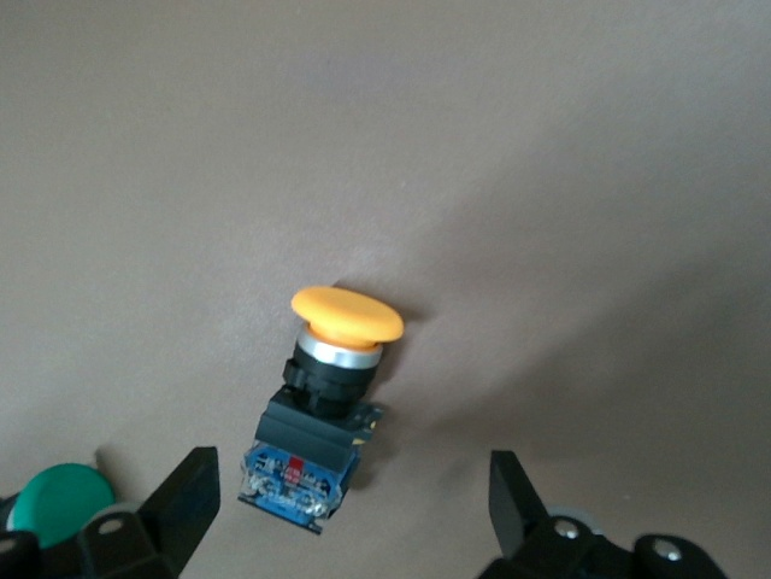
The estimate for the length of the yellow button is 0.037 meters.
